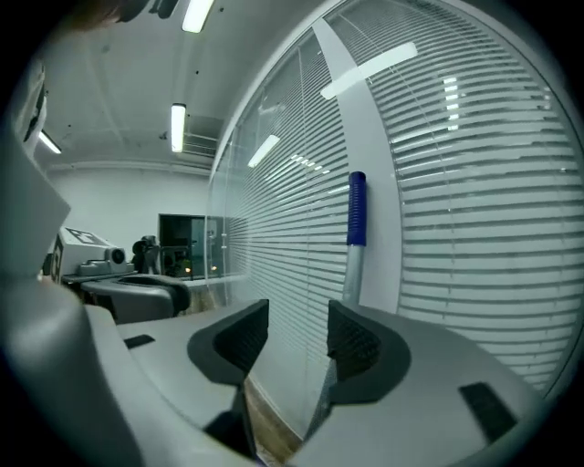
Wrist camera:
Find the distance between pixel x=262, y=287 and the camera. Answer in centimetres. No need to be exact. 61 cm
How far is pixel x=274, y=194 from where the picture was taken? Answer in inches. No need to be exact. 21 in
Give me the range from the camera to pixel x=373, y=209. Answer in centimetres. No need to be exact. 23 cm
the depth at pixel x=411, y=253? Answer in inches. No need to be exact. 7 in
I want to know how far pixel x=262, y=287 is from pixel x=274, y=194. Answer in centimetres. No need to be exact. 42 cm
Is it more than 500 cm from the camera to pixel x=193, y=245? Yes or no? no
